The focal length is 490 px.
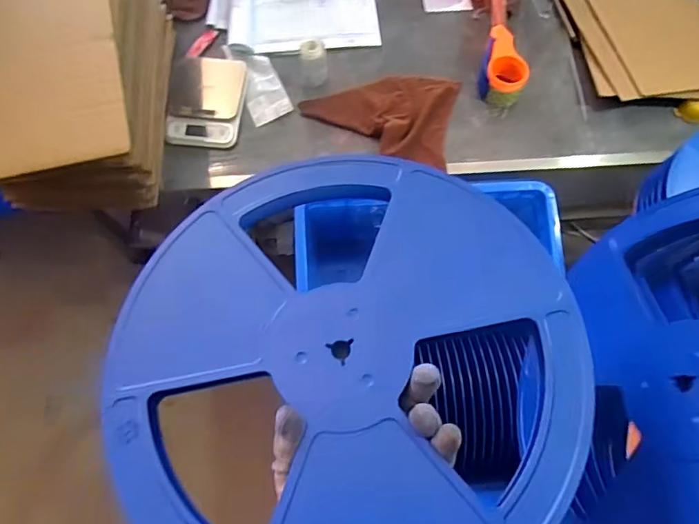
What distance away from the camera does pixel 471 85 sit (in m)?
1.022

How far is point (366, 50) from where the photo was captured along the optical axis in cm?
108.5

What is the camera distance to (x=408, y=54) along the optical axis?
106.5cm

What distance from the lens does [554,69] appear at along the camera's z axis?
1058 millimetres

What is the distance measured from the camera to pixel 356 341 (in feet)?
1.113

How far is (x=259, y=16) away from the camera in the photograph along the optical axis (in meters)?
1.073

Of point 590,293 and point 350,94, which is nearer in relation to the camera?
point 590,293

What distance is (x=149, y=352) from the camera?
0.360 meters

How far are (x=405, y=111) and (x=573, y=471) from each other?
0.810 metres

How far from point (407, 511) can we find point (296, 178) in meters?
0.250

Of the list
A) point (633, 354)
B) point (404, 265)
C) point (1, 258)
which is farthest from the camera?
point (1, 258)

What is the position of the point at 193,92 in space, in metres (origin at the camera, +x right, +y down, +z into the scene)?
(-0.317, -0.345, 0.994)

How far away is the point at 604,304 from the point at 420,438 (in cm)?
24.7

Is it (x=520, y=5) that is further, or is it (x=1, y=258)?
(x=1, y=258)

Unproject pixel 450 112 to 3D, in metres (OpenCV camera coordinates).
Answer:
(0.208, -0.310, 1.011)

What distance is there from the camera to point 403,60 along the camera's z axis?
3.477 ft

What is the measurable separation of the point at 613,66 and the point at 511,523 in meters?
1.018

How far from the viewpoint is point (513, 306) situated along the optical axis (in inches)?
13.50

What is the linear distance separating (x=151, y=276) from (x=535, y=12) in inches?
43.44

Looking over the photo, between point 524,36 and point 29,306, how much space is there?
1.465m

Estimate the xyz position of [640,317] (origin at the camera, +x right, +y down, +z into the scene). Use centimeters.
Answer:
(24.8, 4.7, 41.7)

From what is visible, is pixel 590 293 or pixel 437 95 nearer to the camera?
pixel 590 293

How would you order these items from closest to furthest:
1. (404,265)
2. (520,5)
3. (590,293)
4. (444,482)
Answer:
1. (444,482)
2. (404,265)
3. (590,293)
4. (520,5)
